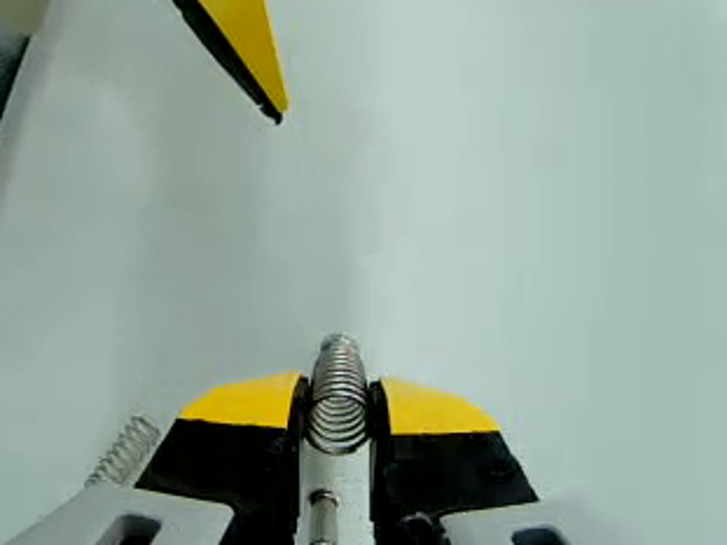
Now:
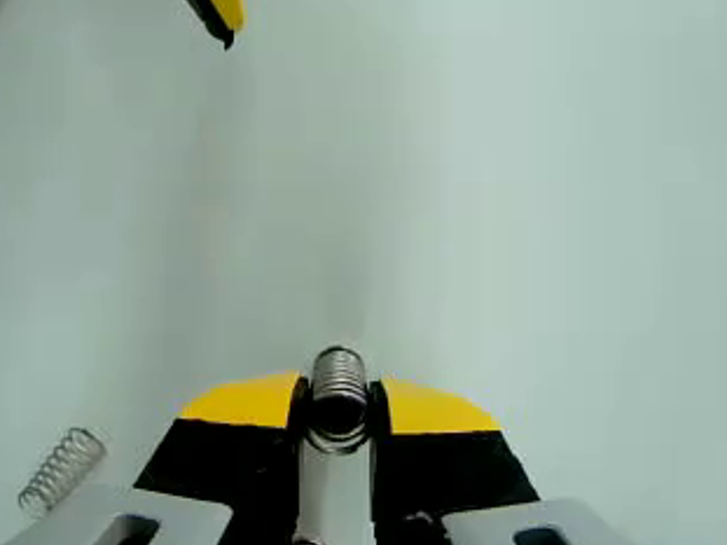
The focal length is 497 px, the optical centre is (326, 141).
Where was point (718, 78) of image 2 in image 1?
[651, 100]
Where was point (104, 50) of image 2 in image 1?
[138, 115]
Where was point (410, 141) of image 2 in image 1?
[393, 177]
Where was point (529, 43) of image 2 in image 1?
[484, 89]
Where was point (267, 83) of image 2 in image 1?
[278, 137]
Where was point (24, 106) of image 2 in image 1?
[72, 165]
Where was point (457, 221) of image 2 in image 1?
[434, 235]
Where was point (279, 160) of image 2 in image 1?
[293, 198]
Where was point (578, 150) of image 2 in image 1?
[528, 173]
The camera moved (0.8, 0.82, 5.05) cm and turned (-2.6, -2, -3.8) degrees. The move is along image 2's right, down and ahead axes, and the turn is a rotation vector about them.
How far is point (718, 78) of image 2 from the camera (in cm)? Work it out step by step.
In image 1: (651, 100)
Lens distortion: too large to triangulate
Estimated depth ≈ 18.1 cm
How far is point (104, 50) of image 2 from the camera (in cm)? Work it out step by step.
In image 1: (138, 115)
Lens distortion: too large to triangulate
Estimated depth ≈ 19.3 cm
